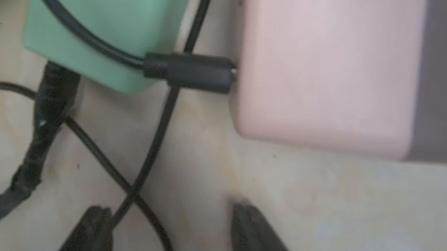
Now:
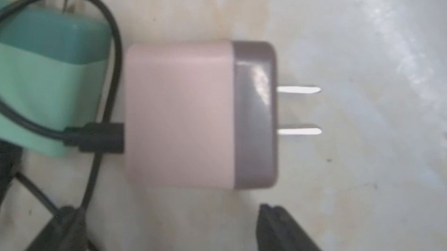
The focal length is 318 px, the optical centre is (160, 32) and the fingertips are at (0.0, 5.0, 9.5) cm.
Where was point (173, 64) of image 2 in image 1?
out of view
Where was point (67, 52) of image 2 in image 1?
out of view
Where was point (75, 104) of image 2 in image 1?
[161, 24]
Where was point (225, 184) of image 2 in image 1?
[392, 148]
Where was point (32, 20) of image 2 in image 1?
out of view
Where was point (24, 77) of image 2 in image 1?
out of view
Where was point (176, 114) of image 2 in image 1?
[324, 40]
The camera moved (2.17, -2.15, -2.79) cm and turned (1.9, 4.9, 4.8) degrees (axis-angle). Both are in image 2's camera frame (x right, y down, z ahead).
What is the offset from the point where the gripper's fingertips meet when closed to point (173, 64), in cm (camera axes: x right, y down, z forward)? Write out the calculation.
In image 1: out of view, so can't triangulate
Estimated depth: about 9.3 cm
Right of the camera = (x - centre x) * depth / focal length = (173 - 160) * 9.3 / 318 = 0.4 cm
Down from the camera = (y - centre y) * depth / focal length = (64 - 32) * 9.3 / 318 = 0.9 cm
Offset = (right, down, depth) - fingertips = (0.4, 0.9, 9.3) - (0.0, 5.0, 9.5) = (0.4, -4.1, -0.2) cm
Between the fingers? no
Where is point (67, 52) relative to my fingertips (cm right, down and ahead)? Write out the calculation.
In image 1: out of view, so can't triangulate
Estimated depth: about 10.3 cm
Right of the camera = (x - centre x) * depth / focal length = (67 - 160) * 10.3 / 318 = -3.0 cm
Down from the camera = (y - centre y) * depth / focal length = (52 - 32) * 10.3 / 318 = 0.6 cm
Offset = (right, down, depth) - fingertips = (-3.0, 0.6, 10.3) - (0.0, 5.0, 9.5) = (-3.0, -4.4, 0.8) cm
Between the fingers? no
